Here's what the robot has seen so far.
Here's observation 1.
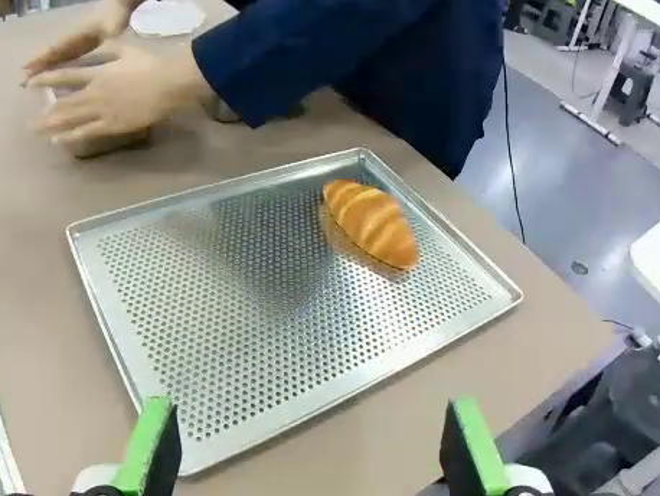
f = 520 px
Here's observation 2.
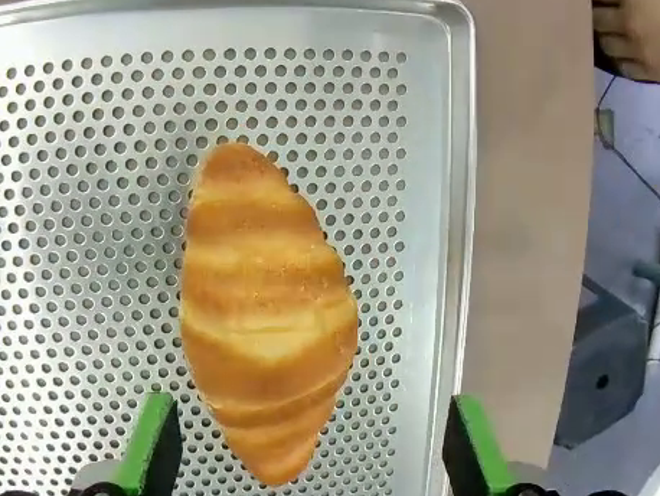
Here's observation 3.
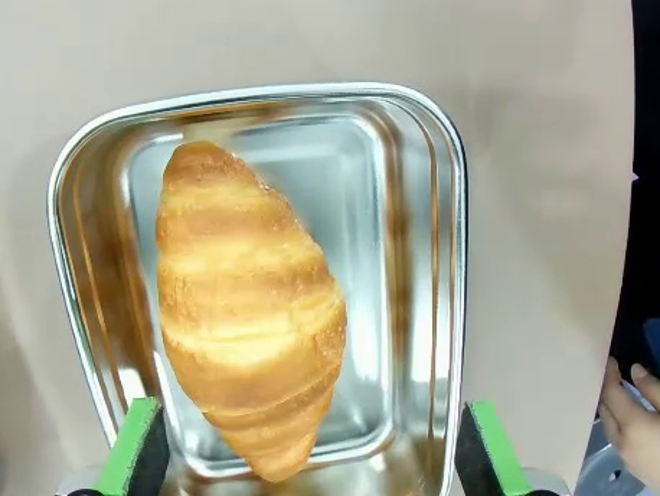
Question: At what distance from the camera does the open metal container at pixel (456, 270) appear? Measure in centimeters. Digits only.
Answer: 16.6

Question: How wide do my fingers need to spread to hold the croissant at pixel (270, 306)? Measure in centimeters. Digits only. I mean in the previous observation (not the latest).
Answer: 6.6

